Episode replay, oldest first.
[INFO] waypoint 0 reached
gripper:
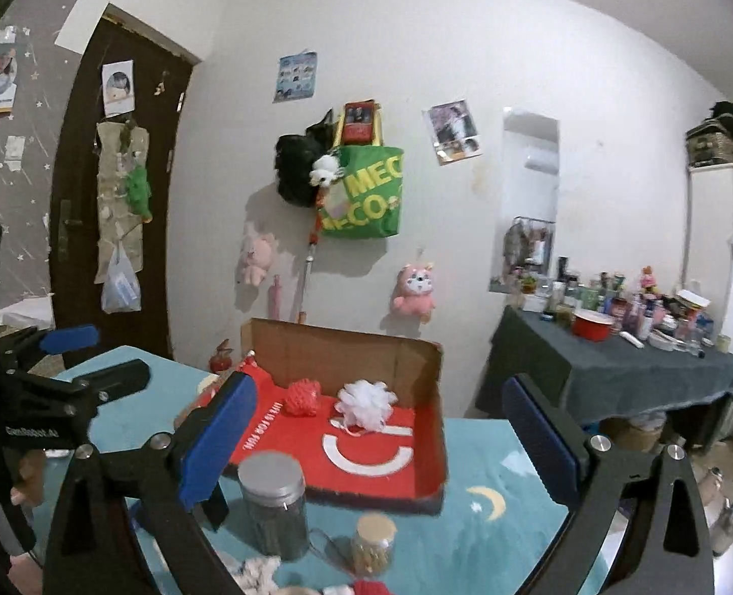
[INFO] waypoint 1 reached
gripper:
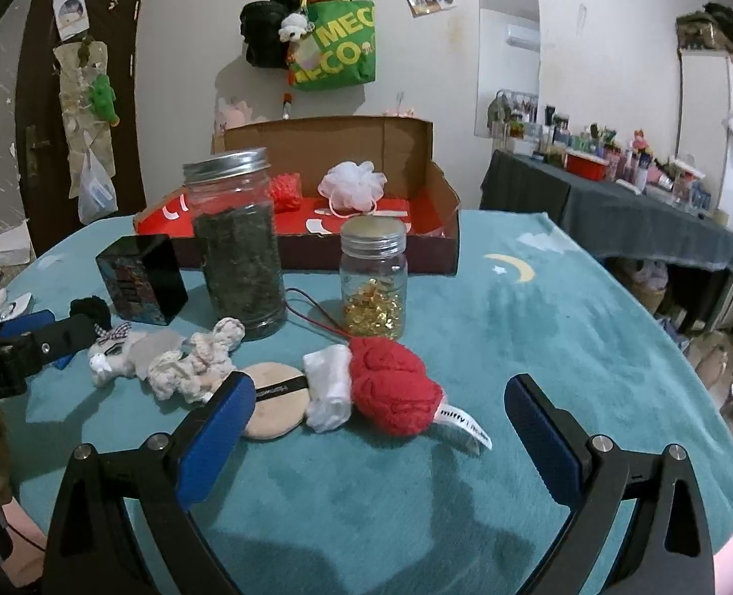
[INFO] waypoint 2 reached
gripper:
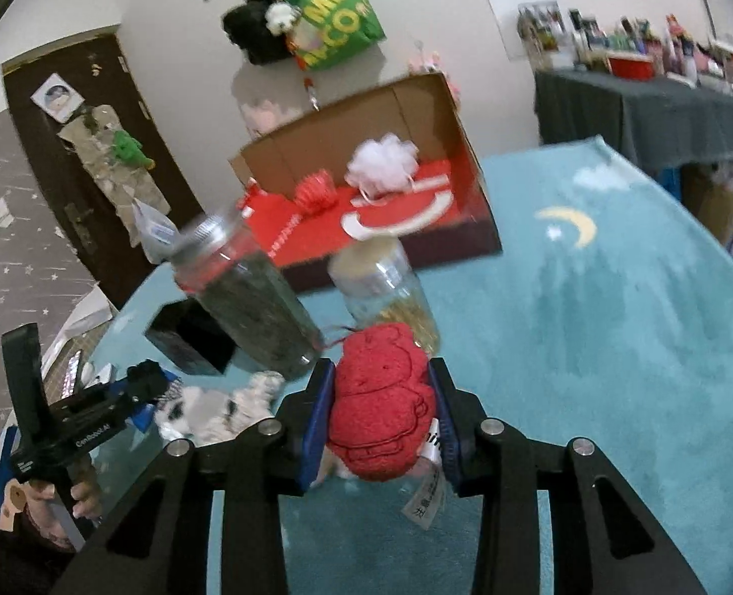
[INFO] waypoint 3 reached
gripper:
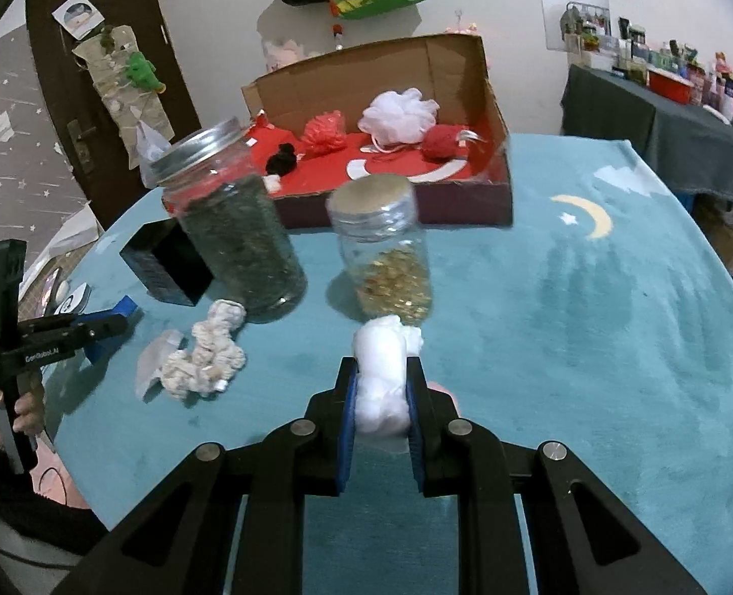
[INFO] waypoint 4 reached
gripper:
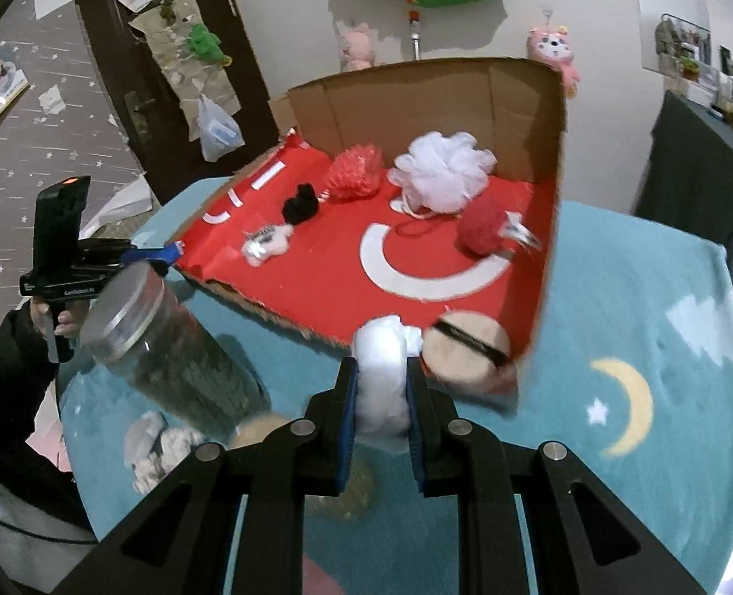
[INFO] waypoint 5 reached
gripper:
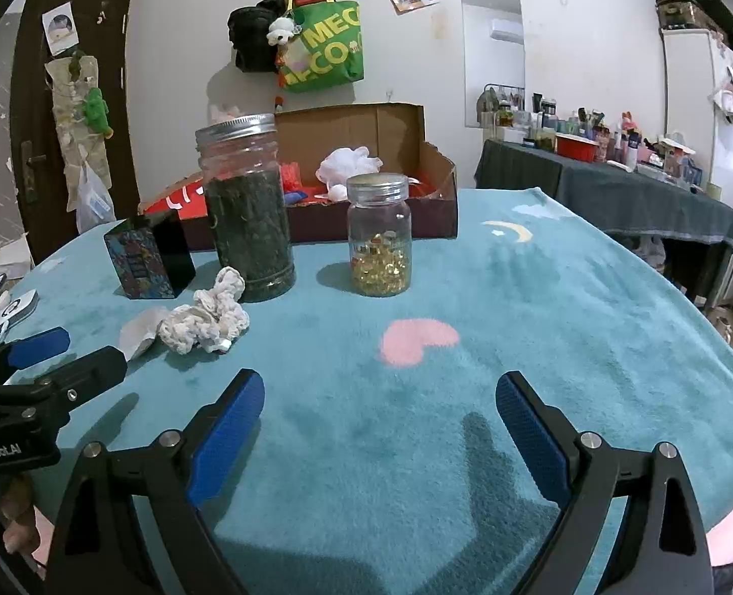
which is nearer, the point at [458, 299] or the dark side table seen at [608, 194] point at [458, 299]
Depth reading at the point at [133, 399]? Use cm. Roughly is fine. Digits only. 13
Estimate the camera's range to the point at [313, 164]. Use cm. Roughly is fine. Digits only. 50
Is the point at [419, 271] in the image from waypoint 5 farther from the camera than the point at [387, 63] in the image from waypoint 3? no
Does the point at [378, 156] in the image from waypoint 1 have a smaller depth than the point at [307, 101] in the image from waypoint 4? no
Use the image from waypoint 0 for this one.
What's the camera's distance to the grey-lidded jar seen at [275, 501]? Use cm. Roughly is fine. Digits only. 20
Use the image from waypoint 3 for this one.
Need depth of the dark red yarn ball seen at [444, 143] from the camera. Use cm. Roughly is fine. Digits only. 29
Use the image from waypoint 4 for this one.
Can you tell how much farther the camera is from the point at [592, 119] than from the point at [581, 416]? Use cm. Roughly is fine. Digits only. 60
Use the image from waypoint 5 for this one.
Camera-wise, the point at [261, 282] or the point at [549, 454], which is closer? point at [549, 454]
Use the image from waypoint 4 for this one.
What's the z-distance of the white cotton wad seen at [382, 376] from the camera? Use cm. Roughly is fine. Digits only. 11
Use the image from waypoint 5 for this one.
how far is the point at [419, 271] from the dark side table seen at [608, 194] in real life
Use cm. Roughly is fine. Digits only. 80
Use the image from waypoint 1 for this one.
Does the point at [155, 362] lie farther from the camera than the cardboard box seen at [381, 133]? no
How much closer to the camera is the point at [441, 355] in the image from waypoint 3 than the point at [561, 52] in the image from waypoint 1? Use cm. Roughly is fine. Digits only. 70
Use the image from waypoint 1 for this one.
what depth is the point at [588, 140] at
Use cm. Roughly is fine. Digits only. 98
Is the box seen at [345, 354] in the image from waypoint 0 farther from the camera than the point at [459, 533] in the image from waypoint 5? yes
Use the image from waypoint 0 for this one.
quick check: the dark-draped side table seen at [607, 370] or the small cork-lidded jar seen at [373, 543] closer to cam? small cork-lidded jar
